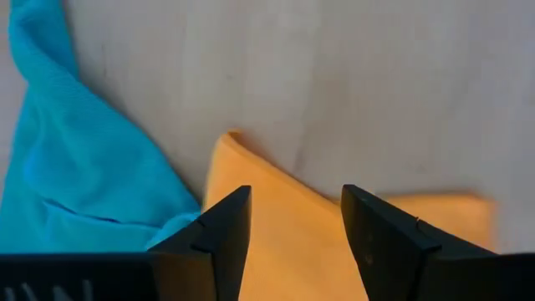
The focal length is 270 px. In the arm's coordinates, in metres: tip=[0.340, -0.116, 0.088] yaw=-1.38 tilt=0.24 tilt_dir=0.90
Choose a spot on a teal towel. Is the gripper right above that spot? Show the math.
Teal towel: pixel (97, 197)
Where the gripper would land: (303, 158)
Error right in the image ≈ -0.156 m
Error up in the image ≈ -0.030 m
Image right, in the arm's axes = (cos(yaw), sin(yaw)) = (cos(-1.38), sin(-1.38)) = (0.190, -0.982)
Image up, in the arm's axes = (-sin(yaw), cos(yaw)) = (0.982, 0.190)
Move = error right × image right + error up × image up = -0.156 × (0.190, -0.982) + (-0.030) × (0.982, 0.190) = (-0.059, 0.147) m
Goal = tip + move = (0.340, -0.116) + (-0.059, 0.147) = (0.281, 0.031) m
Distance to move = √((-0.059)² + 0.147²) = 0.158 m
Lined up (within 0.02 m)? 0.158 ≥ 0.02, so no
